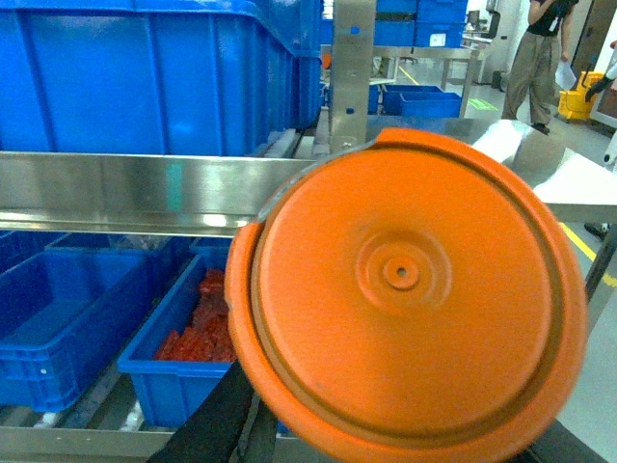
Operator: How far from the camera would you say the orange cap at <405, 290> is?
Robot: That's 6.7 cm.
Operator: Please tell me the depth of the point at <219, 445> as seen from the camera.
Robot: 6.1 cm from the camera.
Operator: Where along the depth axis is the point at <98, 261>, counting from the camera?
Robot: Estimated at 111.7 cm.
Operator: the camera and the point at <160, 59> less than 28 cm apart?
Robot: no
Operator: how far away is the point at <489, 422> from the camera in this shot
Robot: Its depth is about 6.5 cm.
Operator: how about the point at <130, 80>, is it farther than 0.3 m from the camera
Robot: yes
